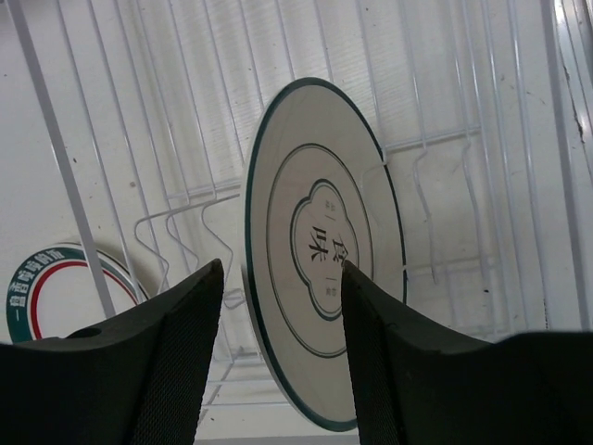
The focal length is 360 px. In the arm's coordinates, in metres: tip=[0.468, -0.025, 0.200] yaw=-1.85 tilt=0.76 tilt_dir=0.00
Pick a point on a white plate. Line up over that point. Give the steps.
White plate: pixel (311, 220)
Going straight down, the gripper lands at: (307, 245)
Offset right in the image ≈ 0.000 m
Offset up in the image ≈ 0.012 m
Image right, in the arm's axes = (cos(yaw), sin(yaw)) = (cos(-1.85), sin(-1.85)) = (-0.276, -0.961)
Image up, in the arm's axes = (-sin(yaw), cos(yaw)) = (0.961, -0.276)
Move = offset right · image right + offset up · image up = 0.000 · (-0.276, -0.961) + 0.012 · (0.961, -0.276) = (0.012, -0.003) m
Target = tip + move = (0.468, -0.025) + (0.012, -0.003) = (0.480, -0.028) m
Length of the move = √(0.012² + (-0.003)²) = 0.012 m
Lined up before moving (within 0.02 m)? 0.012 < 0.02, so yes
